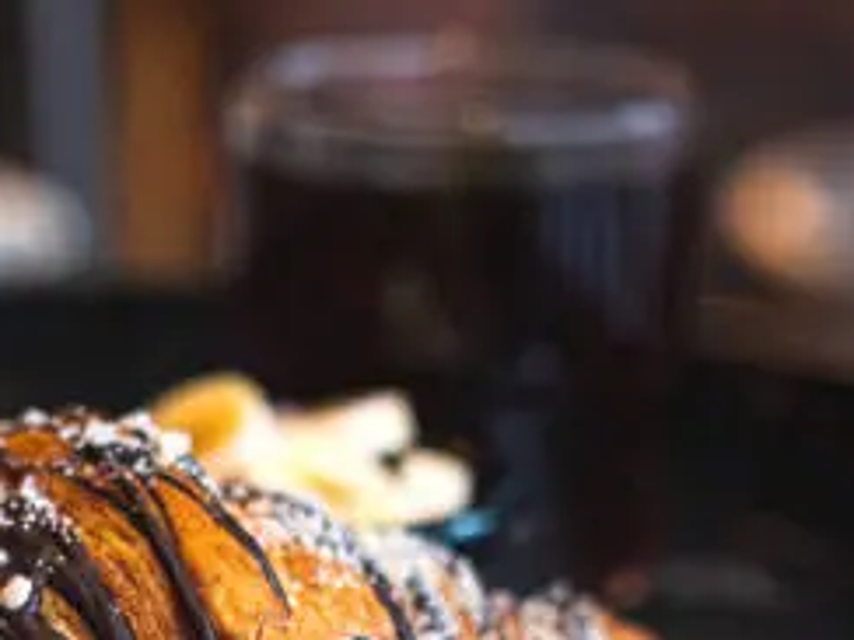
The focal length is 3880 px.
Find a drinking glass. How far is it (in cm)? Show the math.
Position in the image: (481, 267)
Endpoints: (327, 43), (656, 540)
Size in the image = sqrt((656 - 327)**2 + (540 - 43)**2) = 596 px
Actual size ~ 9.9 cm
Distance = focal length * actual size / size in the image = 3880 * 9.9 / 596 = 64.4 cm
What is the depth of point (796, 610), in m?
0.623
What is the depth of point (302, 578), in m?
0.478
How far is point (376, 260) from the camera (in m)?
0.645
